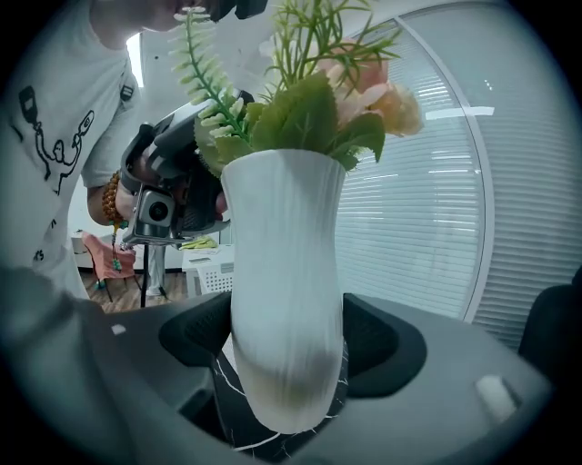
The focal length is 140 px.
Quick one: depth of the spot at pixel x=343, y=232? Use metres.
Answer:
It's roughly 0.609 m from the lens.
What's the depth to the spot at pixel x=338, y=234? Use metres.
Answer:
Looks like 0.628 m.
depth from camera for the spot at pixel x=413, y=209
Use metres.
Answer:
I'd estimate 0.376 m.
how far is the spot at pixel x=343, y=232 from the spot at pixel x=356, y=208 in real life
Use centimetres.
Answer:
My estimate is 12.4 cm.
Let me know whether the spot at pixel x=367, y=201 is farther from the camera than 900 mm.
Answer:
no
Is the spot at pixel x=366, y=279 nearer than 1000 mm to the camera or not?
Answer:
yes
